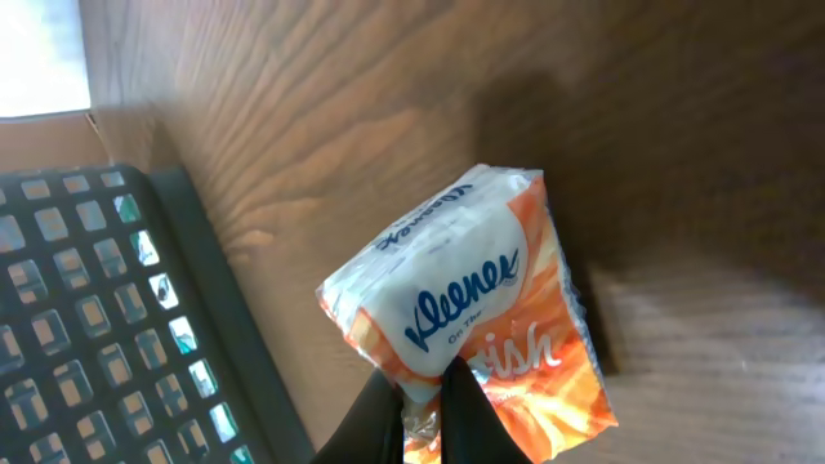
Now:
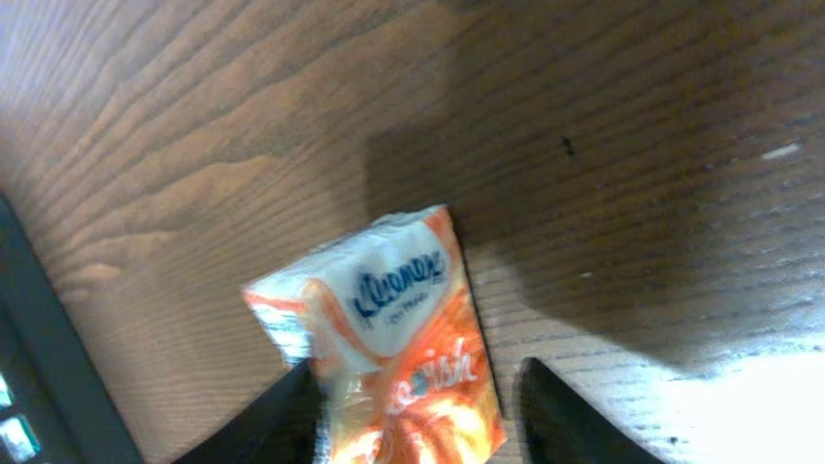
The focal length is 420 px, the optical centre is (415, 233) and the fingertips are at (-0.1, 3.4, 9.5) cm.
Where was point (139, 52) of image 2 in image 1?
[288, 15]
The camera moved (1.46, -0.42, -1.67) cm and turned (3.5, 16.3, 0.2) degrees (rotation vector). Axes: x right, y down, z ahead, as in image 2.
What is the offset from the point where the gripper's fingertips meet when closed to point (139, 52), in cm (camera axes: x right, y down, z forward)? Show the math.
Same point in image 1: (288, 15)
Lens distortion: small
With the camera's turn undone = (288, 15) rotated by (-3.5, -16.3, -0.2) degrees = (147, 20)
Disparity in y = 20 - 52 = -32 px
Pixels from centre = 20 - 233 = -213 px
Depth = (focal length · move down - pixels from centre · move ahead) / disparity = (420 · (-0.42) - (-213) · (-1.67)) / (-32) = (-176.4 - 355.71) / (-32) = -532.11 / (-32) = 16.6 cm
Right of the camera ≈ -11.1 cm
Down from the camera ≈ -7.3 cm
Offset = (right, down, depth) - fingertips = (-11.1, -7.3, 16.6) - (-0.1, 3.4, 9.5) = (-11.0, -10.7, 7.1) cm
Is that point where the fingertips would close? no
